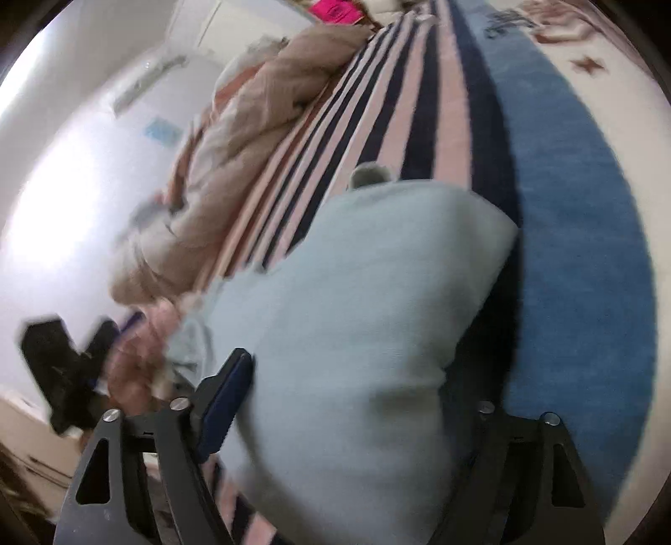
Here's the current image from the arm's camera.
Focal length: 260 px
How far into the scene is the pants at (369, 294), counting from the camera?
a) 65.7 centimetres
b) 9.1 centimetres
c) 17.6 centimetres
d) 34.0 centimetres

b

I want to know how far point (382, 260) is from the camera.
a) 9.5 centimetres
b) 5.9 centimetres

a

How far off is point (524, 133) from whoever took this picture?
a) 10.7 centimetres
b) 5.8 centimetres

a

which one is more distant point (357, 447) or point (144, 323)
a) point (144, 323)
b) point (357, 447)

a

Estimate the distance between the camera and point (169, 290).
a) 23.3 centimetres
b) 39.3 centimetres
c) 112.3 centimetres
d) 66.5 centimetres

d

